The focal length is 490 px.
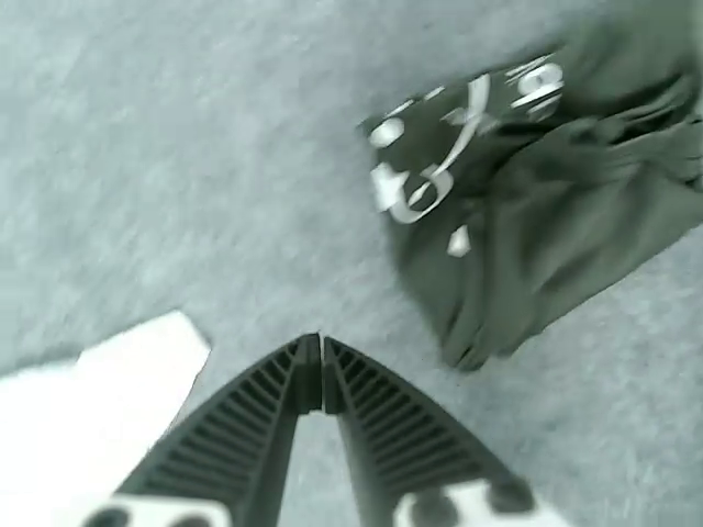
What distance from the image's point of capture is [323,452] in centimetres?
27.7

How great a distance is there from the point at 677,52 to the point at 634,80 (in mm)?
24

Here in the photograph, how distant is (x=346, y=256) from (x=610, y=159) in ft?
0.46

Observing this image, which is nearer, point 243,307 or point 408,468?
point 408,468

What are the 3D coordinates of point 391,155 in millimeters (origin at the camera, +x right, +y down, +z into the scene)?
(21, -55, 250)

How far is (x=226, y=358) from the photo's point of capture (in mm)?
281

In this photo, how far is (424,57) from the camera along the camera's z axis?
0.27m

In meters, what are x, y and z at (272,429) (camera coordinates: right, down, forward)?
(-0.015, 0.032, 0.095)

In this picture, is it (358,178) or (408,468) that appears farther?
(358,178)

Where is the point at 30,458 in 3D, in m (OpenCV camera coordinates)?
(-0.186, 0.113, 0.289)

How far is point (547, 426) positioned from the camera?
26.9 cm

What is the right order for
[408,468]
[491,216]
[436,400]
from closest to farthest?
1. [408,468]
2. [491,216]
3. [436,400]

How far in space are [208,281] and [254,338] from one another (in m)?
0.04

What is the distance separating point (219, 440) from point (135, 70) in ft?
0.85

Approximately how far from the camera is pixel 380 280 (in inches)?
10.82

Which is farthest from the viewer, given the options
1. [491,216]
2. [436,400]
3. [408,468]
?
[436,400]

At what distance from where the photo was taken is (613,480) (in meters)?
0.27

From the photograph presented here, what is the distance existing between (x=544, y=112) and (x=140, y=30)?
22.6 centimetres

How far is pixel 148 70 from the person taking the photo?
0.28 m

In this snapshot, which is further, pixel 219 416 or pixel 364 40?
pixel 364 40

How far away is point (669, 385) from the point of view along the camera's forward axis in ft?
0.87

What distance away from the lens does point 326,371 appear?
119mm

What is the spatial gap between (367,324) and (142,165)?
0.515 ft
